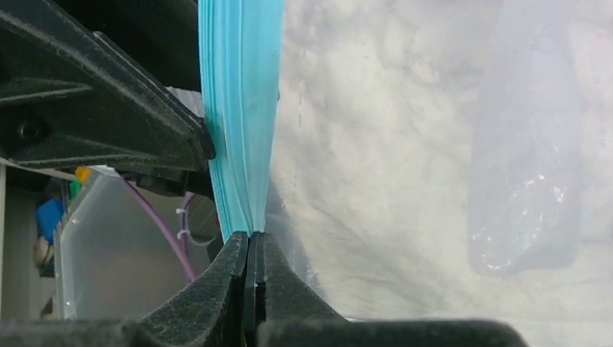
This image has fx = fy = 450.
Estimate, in the real 3D scene, the distance from the point at 468,164 to the point at 87,336. Measure in millimeters.
Answer: around 346 millimeters
Estimate, in the real 3D scene, the distance from the zipper at 243,88 to the point at 103,218. Measure in millimeters.
Answer: around 765 millimeters
Estimate, in the real 3D scene, the distance from the point at 458,221 to the point at 349,282. Measure in millimeters.
Answer: around 110 millimeters
Estimate, in the real 3D scene, the distance from the point at 156,318 to the point at 598,117. Measure in millimeters.
Answer: around 311 millimeters
Compare the depth of the point at 103,218 and the zipper at 243,88; which is closer to the camera?
Answer: the zipper at 243,88
Is the separation between the point at 468,164 and the camera under 650 millimeters?
Answer: yep
How far away does the point at 87,336 sit from the point where this was shot in millimeters?
Answer: around 32 millimeters
At what distance from the camera does the point at 598,117 appear in millimeters?
Answer: around 297 millimeters
